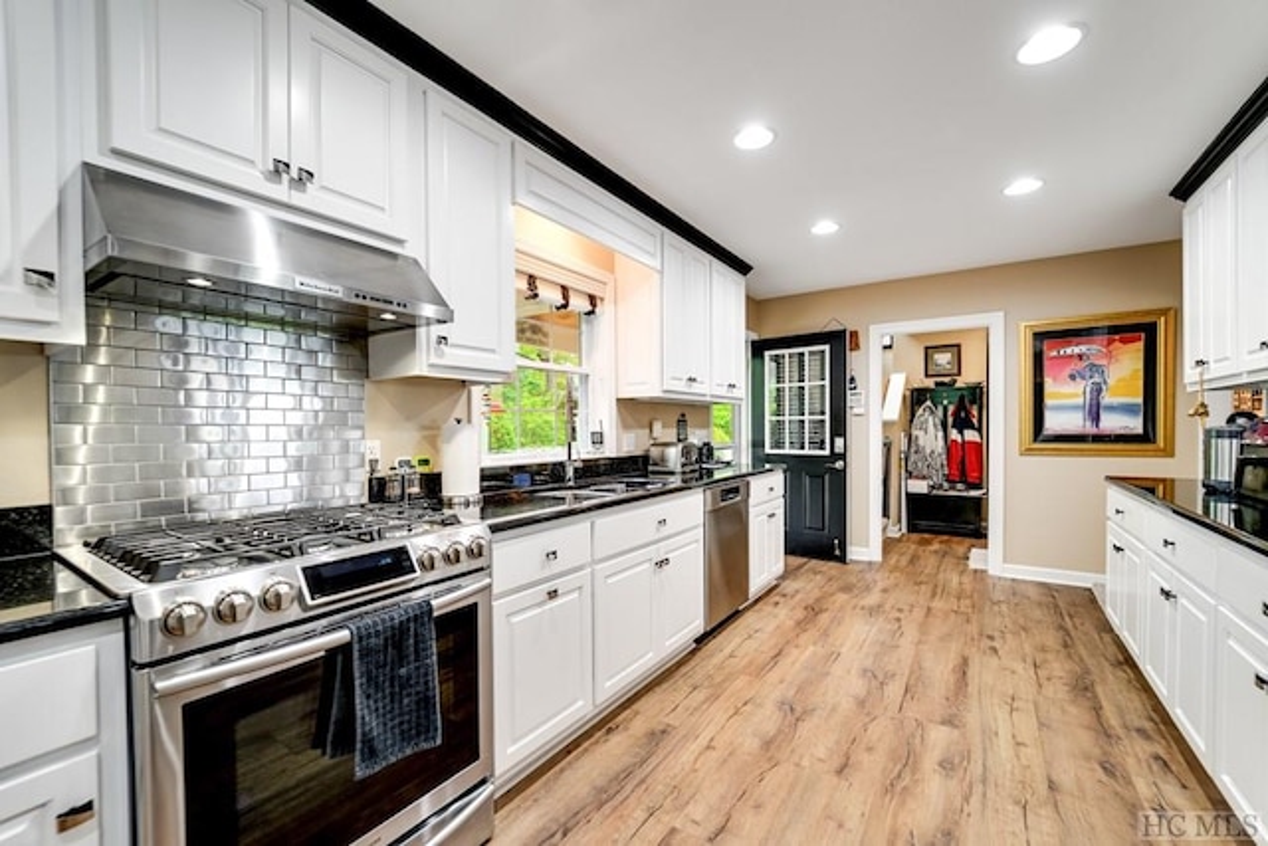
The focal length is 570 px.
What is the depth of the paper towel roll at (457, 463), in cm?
216.6
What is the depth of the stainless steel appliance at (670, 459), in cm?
357.2
